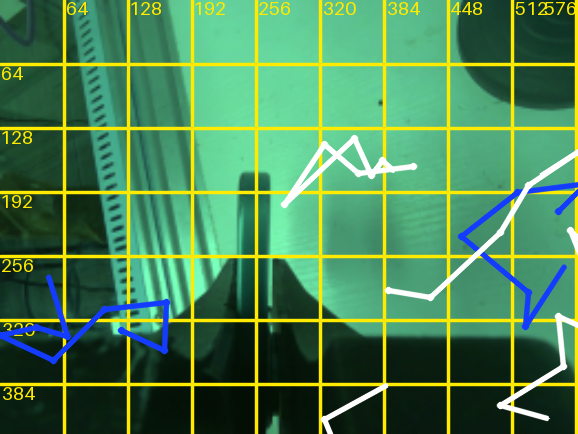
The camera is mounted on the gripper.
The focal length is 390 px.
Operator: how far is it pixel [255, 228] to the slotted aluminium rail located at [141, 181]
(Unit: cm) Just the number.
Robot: 31.4
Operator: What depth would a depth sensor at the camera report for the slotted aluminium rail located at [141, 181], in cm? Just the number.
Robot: 37.3
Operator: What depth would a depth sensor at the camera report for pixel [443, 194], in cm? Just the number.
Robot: 26.6
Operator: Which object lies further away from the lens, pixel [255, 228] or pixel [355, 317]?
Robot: pixel [355, 317]
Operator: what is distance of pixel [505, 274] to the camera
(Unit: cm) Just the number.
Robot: 25.1
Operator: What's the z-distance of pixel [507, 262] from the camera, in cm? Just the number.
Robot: 25.1
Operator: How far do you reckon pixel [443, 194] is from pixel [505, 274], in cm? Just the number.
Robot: 6.2
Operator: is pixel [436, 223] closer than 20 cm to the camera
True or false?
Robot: False.
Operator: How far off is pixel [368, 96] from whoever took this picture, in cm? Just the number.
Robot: 28.7
